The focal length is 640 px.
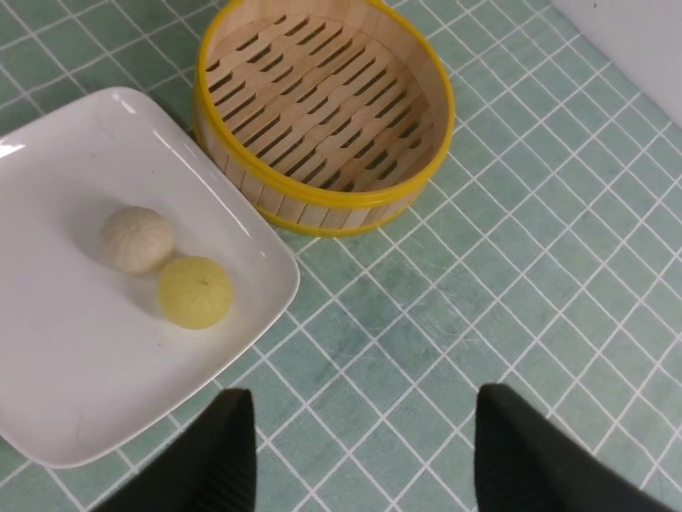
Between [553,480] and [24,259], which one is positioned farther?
[24,259]

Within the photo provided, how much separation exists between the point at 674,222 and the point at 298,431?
1.528ft

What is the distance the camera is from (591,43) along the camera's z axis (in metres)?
0.776

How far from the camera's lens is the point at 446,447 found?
20.01 inches

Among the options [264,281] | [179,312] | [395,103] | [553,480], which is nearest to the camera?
[553,480]

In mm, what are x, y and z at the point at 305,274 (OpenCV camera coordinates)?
(-30, 15, 540)

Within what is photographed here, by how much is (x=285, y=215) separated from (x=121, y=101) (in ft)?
0.544

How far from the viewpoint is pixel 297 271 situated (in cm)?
50.5

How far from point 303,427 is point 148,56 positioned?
1.177 ft

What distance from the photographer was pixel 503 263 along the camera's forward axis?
0.602m

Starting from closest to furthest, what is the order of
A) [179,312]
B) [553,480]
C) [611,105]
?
[553,480], [179,312], [611,105]

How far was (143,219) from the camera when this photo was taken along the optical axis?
471 millimetres

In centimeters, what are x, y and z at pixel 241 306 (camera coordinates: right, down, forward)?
(-7.8, 4.0, 50.4)

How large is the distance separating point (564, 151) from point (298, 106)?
0.296 metres

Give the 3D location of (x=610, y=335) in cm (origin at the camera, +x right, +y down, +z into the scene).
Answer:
(25.0, 7.4, 60.0)

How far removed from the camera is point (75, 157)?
51.9cm

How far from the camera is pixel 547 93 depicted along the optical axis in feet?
2.354

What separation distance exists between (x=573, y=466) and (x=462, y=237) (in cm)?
52.4

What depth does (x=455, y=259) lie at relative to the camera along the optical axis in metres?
0.589

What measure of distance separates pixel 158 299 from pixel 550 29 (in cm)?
56.7

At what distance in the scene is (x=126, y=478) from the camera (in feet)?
1.426

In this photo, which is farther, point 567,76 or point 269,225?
point 567,76

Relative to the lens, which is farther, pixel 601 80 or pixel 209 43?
pixel 601 80
